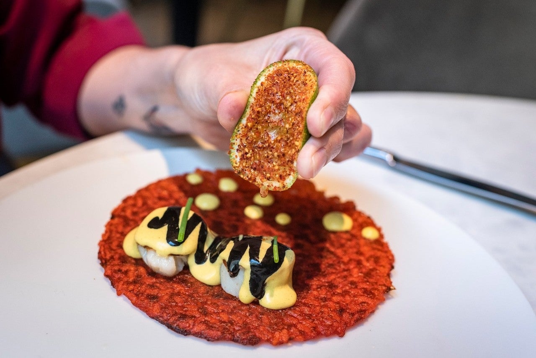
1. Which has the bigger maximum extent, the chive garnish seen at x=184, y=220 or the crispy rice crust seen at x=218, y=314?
crispy rice crust
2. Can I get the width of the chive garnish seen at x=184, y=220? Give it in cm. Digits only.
0.3
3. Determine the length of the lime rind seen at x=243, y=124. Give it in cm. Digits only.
5.8
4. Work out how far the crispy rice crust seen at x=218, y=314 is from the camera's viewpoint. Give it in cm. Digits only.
31.7
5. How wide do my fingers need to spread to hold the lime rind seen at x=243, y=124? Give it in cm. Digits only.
3.3
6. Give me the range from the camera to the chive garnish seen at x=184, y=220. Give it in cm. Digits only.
33.0
